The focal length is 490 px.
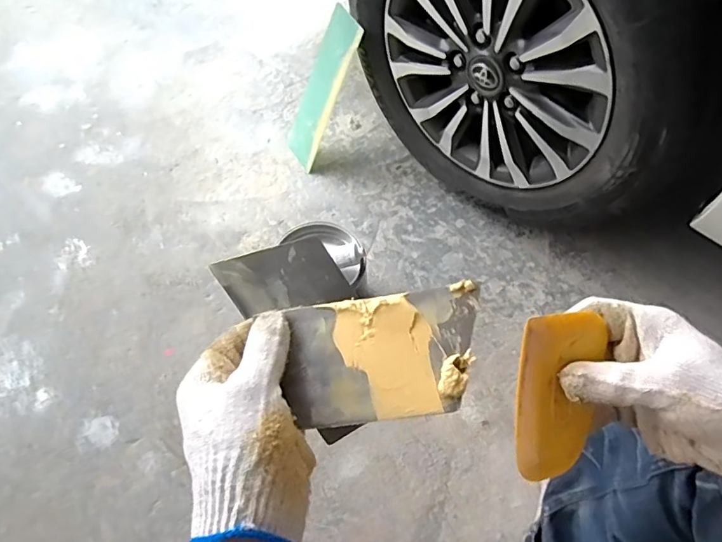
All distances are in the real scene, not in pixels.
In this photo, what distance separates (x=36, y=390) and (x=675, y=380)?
942 mm

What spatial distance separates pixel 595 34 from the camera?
590mm

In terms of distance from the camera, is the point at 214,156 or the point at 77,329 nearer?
the point at 77,329

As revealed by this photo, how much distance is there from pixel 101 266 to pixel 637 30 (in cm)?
95.0

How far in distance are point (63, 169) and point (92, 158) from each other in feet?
0.205

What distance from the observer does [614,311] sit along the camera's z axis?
302mm

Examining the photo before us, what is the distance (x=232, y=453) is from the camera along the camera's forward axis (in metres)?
0.247

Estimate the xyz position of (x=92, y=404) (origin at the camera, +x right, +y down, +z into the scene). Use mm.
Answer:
(-448, 224, 845)

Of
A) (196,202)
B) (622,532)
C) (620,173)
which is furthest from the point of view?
(196,202)

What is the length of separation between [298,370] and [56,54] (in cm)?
131.1

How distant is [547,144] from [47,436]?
916 millimetres

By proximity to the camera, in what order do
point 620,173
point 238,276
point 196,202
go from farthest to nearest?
point 196,202 → point 620,173 → point 238,276

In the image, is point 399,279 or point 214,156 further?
point 214,156

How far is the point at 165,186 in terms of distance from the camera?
41.59 inches

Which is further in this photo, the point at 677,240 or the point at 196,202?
the point at 196,202

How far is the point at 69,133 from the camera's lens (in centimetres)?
112.3

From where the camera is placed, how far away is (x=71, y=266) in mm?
964

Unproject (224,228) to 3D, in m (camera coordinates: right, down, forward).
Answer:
(-0.272, -0.085, 1.004)

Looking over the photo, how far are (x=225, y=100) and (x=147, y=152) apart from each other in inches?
8.50

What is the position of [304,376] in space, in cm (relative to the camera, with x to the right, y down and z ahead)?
(-3.5, 6.5, 30.7)

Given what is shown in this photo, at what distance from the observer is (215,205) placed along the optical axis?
3.387 feet

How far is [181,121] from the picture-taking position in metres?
1.134

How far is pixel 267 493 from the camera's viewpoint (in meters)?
0.246
